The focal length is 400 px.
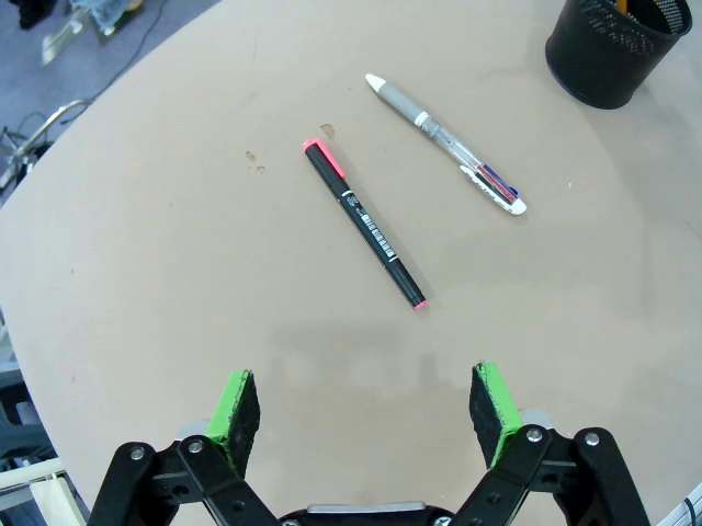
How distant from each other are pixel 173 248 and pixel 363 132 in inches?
6.28

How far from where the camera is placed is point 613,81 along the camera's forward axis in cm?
20.5

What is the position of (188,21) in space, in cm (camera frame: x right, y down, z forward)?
(-70.2, -106.9, 138.5)

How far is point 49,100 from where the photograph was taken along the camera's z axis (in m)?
1.464

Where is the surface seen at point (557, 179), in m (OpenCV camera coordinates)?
(0.139, -0.060, 0.237)

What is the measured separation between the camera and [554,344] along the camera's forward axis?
0.225m

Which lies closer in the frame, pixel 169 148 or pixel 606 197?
pixel 606 197

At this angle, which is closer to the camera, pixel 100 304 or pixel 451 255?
pixel 451 255

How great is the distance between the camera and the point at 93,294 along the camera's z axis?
280mm

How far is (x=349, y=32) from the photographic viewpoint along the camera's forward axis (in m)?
0.273

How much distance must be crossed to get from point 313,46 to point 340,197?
133 mm

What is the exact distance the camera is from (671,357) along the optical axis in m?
0.208

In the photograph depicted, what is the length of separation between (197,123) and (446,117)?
18.8 centimetres

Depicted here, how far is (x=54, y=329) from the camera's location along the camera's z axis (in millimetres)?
284

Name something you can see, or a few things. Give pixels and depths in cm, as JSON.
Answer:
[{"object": "holder", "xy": [610, 49], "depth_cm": 17.9}, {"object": "silver-white pen", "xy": [449, 140], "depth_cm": 24.5}]

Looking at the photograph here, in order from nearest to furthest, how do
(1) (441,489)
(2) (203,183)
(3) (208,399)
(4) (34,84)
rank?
(1) (441,489), (3) (208,399), (2) (203,183), (4) (34,84)

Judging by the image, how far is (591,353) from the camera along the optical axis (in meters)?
0.220

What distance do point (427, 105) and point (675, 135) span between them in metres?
0.205
